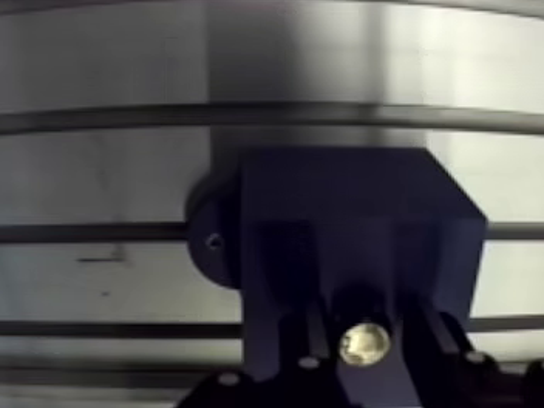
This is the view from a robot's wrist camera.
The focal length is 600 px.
The real width of the small shiny bolt at (365, 342) is roughly 1.6 cm.
